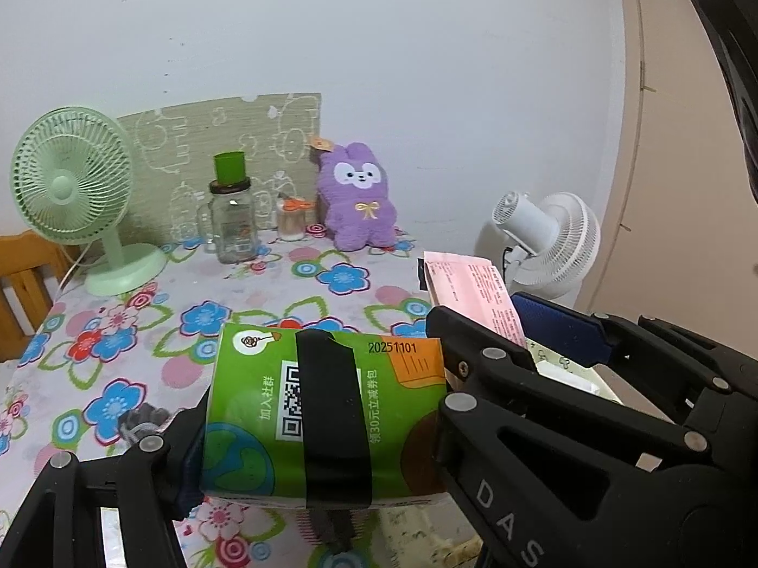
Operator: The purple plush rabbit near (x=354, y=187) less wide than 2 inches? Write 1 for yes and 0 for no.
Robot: 0
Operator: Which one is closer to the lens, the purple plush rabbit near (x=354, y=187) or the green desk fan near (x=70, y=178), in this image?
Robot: the green desk fan
